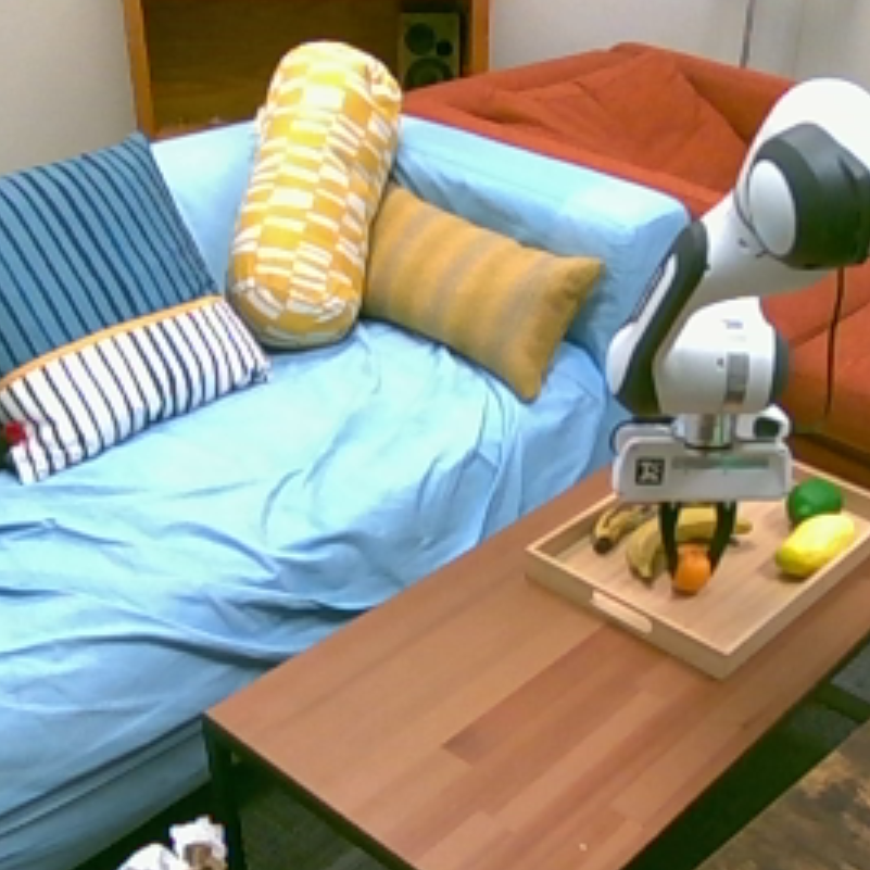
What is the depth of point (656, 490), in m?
1.45
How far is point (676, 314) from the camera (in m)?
1.18
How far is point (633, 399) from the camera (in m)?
1.28
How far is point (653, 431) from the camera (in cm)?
143.3
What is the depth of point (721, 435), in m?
1.40
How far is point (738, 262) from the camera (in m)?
1.11
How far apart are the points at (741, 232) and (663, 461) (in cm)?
37.2
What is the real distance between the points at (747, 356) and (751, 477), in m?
0.21
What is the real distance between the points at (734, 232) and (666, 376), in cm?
18.4
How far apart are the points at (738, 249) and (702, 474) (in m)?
0.38
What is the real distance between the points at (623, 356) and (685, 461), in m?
0.20
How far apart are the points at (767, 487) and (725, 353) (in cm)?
23.3
